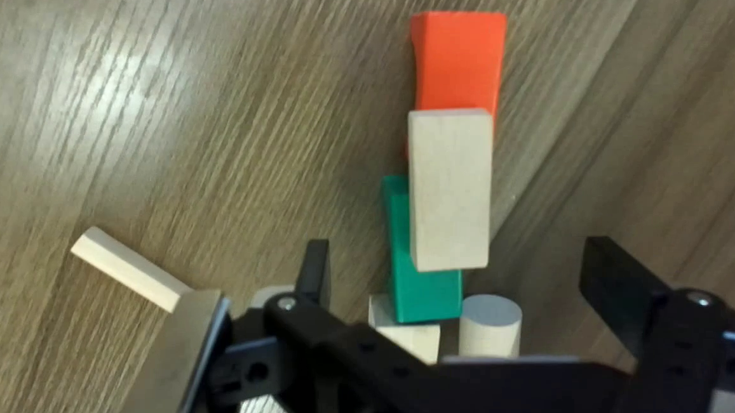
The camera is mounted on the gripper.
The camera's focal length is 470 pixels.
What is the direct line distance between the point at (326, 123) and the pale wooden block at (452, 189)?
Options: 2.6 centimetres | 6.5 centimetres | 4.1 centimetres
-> 6.5 centimetres
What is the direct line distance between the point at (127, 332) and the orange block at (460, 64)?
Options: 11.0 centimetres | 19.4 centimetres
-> 19.4 centimetres
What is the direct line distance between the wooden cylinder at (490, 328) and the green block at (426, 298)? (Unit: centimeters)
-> 3.5 centimetres
